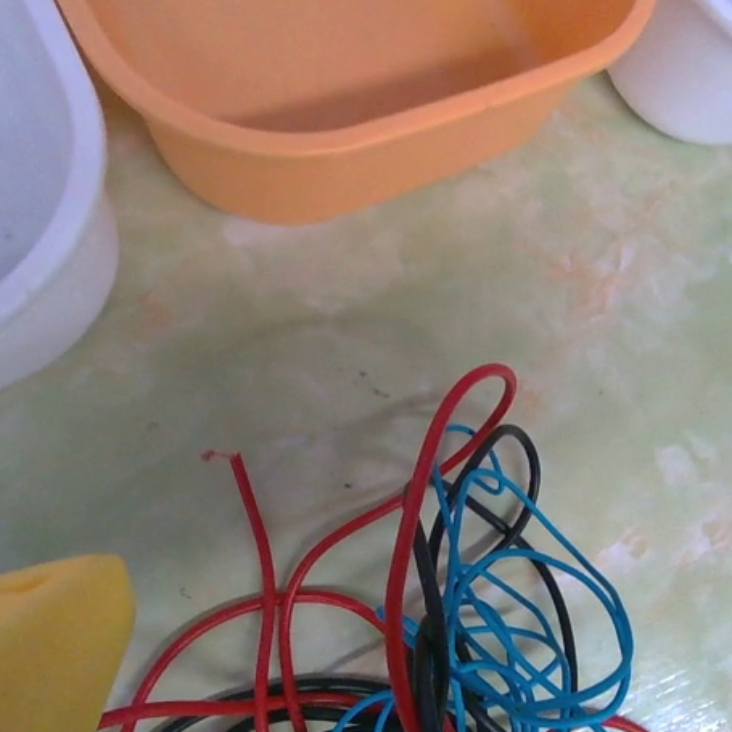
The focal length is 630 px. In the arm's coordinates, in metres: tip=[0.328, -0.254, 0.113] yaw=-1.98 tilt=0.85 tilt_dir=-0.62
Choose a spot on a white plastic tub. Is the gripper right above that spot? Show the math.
White plastic tub: at (20, 296)
Going straight down, the gripper lands at: (367, 552)
Gap right in the picture ≈ -0.079 m
Gap up in the picture ≈ 0.045 m
Picture right, in the arm's axes = (cos(yaw), sin(yaw)) = (cos(-1.98), sin(-1.98)) = (-0.398, -0.917)
Picture up, in the arm's axes = (-sin(yaw), cos(yaw)) = (0.917, -0.398)
Move = gap right · picture right + gap up · picture up = -0.079 · (-0.398, -0.917) + 0.045 · (0.917, -0.398) = (0.073, 0.055) m
Target = tip + move = (0.328, -0.254) + (0.073, 0.055) = (0.401, -0.199) m
Length of the move = √(0.073² + 0.055²) = 0.091 m
Lined up (within 0.02 m)? 0.091 ≥ 0.02, so no
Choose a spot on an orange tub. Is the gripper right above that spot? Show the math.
Orange tub: at (304, 95)
Going straight down, the gripper lands at: (367, 552)
Gap right in the picture ≈ -0.030 m
Gap up in the picture ≈ 0.149 m
Picture right, in the arm's axes = (cos(yaw), sin(yaw)) = (cos(-1.98), sin(-1.98)) = (-0.398, -0.917)
Picture up, in the arm's axes = (-sin(yaw), cos(yaw)) = (0.917, -0.398)
Move = gap right · picture right + gap up · picture up = -0.030 · (-0.398, -0.917) + 0.149 · (0.917, -0.398) = (0.149, -0.032) m
Target = tip + move = (0.328, -0.254) + (0.149, -0.032) = (0.477, -0.286) m
Length of the move = √(0.149² + (-0.032)²) = 0.152 m
Lined up (within 0.02 m)? 0.152 ≥ 0.02, so no
